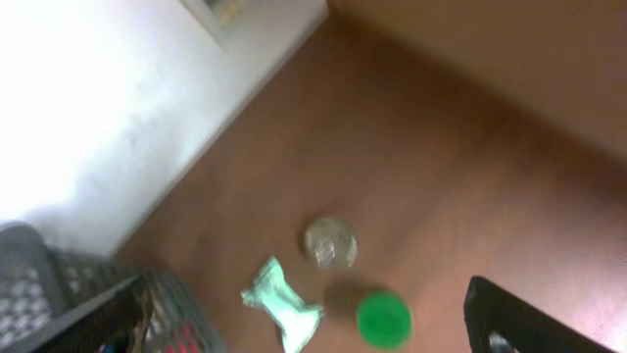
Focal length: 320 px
The point at (322, 23) is more remote from the camera than the point at (109, 41) by 231 mm.
Of the point at (429, 60) and the point at (137, 335), the one nearer the lens is the point at (137, 335).
Measured from the camera, the point at (589, 194) is 426 mm away.
Seen from the camera, the point at (273, 281) lies at a depth of 504 mm.
The point at (401, 34) lies at roughly 571 mm from the camera.
The direct distance between the point at (137, 335) and the point at (401, 34) works out to 606 mm.
